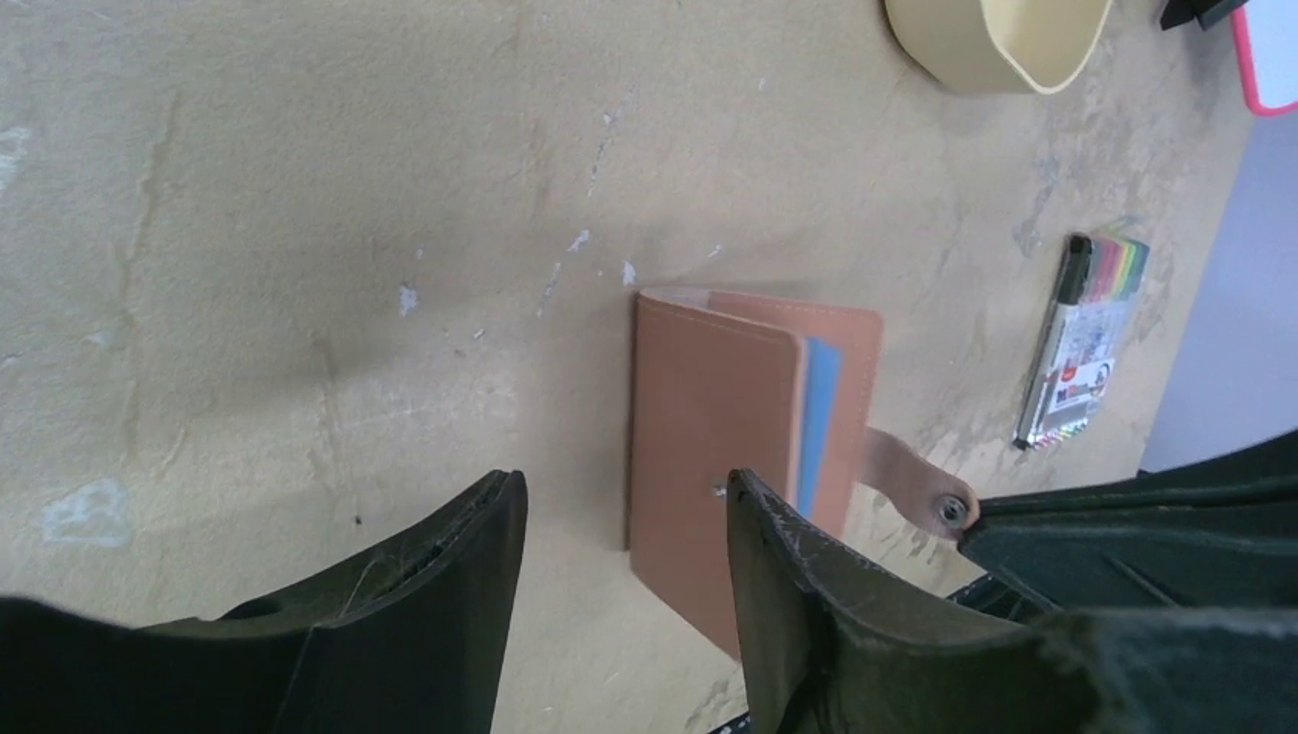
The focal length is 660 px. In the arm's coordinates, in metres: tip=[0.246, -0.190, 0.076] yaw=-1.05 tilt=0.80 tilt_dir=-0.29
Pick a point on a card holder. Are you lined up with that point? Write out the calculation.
Card holder: pixel (727, 413)
Where the gripper would land if lowered straight down: (499, 399)
Gap right in the picture ≈ 0.050 m
Gap up in the picture ≈ -0.001 m
Picture right, in the arm's axes = (cos(yaw), sin(yaw)) = (cos(-1.05), sin(-1.05)) = (0.498, -0.867)
Picture up, in the arm's axes = (-sin(yaw), cos(yaw)) = (0.867, 0.498)
Move = gap right × picture right + gap up × picture up = 0.050 × (0.498, -0.867) + (-0.001) × (0.867, 0.498) = (0.024, -0.044) m
New position = tip + move = (0.246, -0.190) + (0.024, -0.044) = (0.270, -0.234) m
Distance to move = √(0.024² + (-0.044)²) = 0.050 m
Lined up (within 0.02 m)? 0.050 ≥ 0.02, so no
